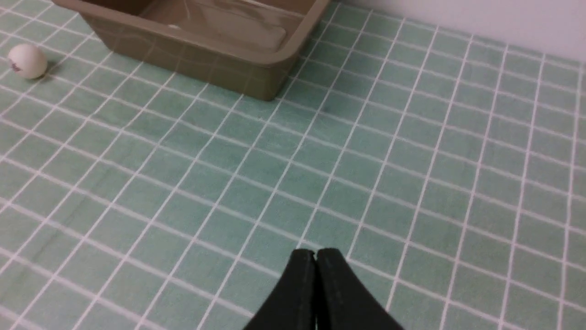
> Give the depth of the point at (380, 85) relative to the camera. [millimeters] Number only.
534
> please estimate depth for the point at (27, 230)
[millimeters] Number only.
399
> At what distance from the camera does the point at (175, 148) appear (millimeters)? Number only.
467
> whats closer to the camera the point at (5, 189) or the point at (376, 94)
point at (5, 189)
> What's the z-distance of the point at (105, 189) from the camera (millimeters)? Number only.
433
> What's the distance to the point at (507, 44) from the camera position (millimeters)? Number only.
563
